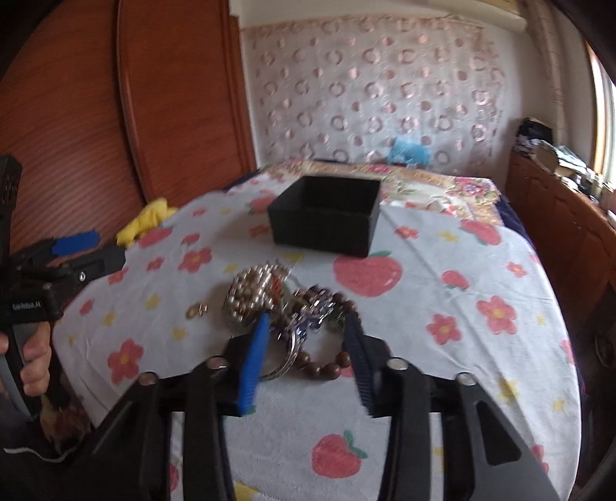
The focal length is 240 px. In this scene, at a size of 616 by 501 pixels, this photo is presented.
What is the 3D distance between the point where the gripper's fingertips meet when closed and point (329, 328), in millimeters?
82

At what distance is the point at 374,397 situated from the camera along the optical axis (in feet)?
0.211

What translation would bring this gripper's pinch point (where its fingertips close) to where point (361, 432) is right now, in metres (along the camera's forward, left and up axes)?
(0.000, -0.037, -0.083)

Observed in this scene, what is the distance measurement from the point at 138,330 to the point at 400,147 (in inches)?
85.19

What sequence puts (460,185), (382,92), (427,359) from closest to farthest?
(427,359) → (460,185) → (382,92)

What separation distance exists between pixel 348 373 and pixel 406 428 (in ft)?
0.434

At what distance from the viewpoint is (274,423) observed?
14.0 centimetres

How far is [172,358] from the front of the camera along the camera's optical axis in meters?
0.185

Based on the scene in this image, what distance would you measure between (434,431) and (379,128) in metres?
2.157

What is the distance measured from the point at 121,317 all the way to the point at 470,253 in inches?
18.27

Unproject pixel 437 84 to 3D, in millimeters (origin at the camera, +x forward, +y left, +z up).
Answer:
(1323, -1071, 1434)

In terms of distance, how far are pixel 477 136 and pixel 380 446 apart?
2240 millimetres

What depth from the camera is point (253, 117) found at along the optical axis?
2.050 meters

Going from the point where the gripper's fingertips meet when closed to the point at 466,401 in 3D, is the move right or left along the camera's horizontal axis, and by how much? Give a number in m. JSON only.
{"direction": "right", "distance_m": 0.048}

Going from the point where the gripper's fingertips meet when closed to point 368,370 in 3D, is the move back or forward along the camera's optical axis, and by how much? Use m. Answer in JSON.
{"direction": "back", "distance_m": 0.055}

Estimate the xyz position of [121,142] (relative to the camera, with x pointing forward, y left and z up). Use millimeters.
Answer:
(619, 712, 454)

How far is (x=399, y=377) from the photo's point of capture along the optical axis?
0.221ft

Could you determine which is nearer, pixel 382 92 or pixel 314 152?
pixel 382 92

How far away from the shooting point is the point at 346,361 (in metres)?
0.170

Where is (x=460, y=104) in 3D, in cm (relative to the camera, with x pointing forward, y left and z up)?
(132.9, -126.7, 128.0)

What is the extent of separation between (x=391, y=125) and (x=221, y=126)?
1.431m

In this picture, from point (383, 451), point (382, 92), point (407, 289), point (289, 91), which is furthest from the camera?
point (289, 91)

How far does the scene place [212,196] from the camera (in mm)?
502

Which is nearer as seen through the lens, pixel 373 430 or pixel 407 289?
pixel 373 430

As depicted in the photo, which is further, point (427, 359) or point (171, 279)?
point (171, 279)

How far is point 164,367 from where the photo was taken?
177mm

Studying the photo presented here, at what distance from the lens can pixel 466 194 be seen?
1.036 meters
